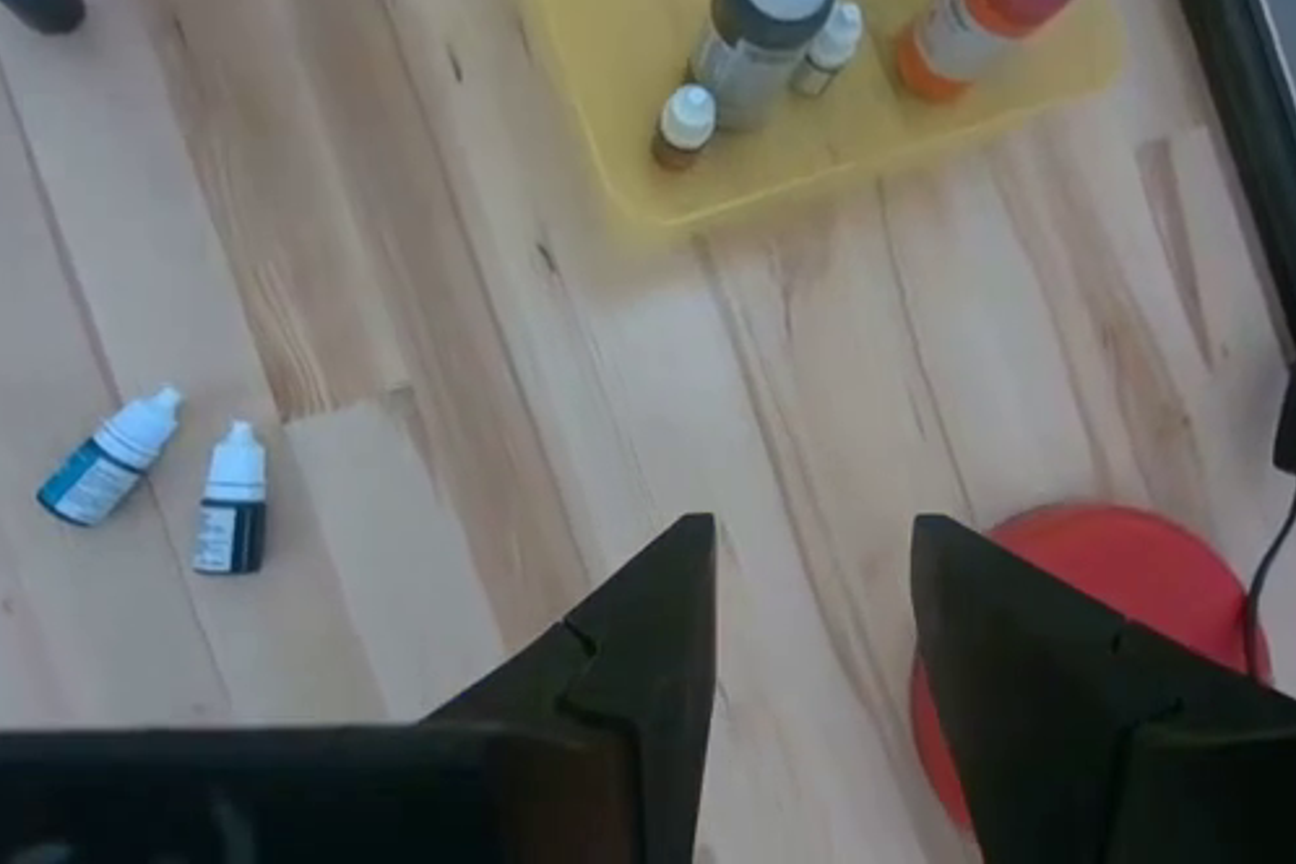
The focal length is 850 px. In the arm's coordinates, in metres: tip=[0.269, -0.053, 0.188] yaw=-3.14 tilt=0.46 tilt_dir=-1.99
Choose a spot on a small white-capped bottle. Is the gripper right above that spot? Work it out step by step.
Small white-capped bottle: at (87, 487)
Going straight down, the gripper lands at: (651, 481)
Gap right in the picture ≈ -0.174 m
Gap up in the picture ≈ -0.002 m
Picture right, in the arm's axes = (cos(yaw), sin(yaw)) = (cos(-3.14), sin(-3.14)) = (-1.000, -0.002)
Picture up, in the arm's axes = (-sin(yaw), cos(yaw)) = (0.002, -1.000)
Move = gap right · picture right + gap up · picture up = -0.174 · (-1.000, -0.002) + (-0.002) · (0.002, -1.000) = (0.174, 0.002) m
Goal = tip + move = (0.269, -0.053) + (0.174, 0.002) = (0.443, -0.051) m
Length of the move = √(0.174² + 0.002²) = 0.174 m
Lined up (within 0.02 m)? 0.174 ≥ 0.02, so no
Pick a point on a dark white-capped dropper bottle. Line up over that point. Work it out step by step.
Dark white-capped dropper bottle: at (735, 68)
Going straight down, the gripper lands at: (651, 481)
Gap right in the picture ≈ 0.019 m
Gap up in the picture ≈ 0.133 m
Picture right, in the arm's axes = (cos(yaw), sin(yaw)) = (cos(-3.14), sin(-3.14)) = (-1.000, -0.002)
Picture up, in the arm's axes = (-sin(yaw), cos(yaw)) = (0.002, -1.000)
Move = gap right · picture right + gap up · picture up = 0.019 · (-1.000, -0.002) + 0.133 · (0.002, -1.000) = (-0.019, -0.133) m
Goal = tip + move = (0.269, -0.053) + (-0.019, -0.133) = (0.250, -0.186) m
Length of the move = √((-0.019)² + (-0.133)²) = 0.134 m
Already lined up (within 0.02 m)? 0.134 ≥ 0.02, so no
